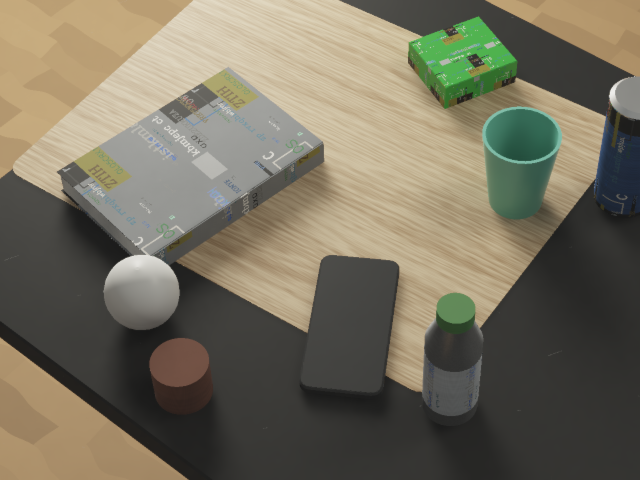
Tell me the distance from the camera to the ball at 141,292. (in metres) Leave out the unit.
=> 1.26
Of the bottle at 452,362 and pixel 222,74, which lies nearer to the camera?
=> bottle at 452,362
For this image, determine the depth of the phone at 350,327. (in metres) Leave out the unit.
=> 1.29
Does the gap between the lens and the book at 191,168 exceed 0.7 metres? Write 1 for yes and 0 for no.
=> 1
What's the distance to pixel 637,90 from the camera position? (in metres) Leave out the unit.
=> 1.29
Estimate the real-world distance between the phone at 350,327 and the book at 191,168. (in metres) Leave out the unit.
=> 0.23
